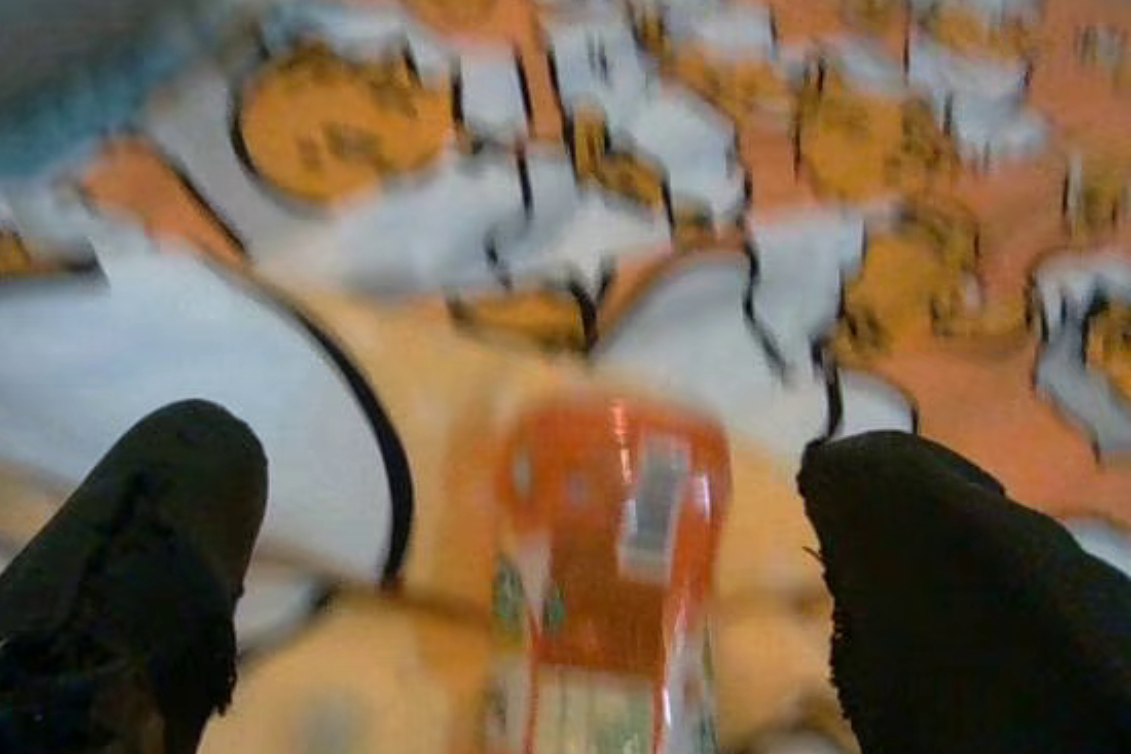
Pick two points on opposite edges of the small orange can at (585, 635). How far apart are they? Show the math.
Physical span ≈ 4.7 cm
Endpoints: (494, 633), (706, 639)
Span in pixels = √((706 - 494)² + (639 - 633)²) = 212 px
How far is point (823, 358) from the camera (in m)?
0.360
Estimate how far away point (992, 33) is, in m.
0.708
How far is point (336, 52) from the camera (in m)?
0.413
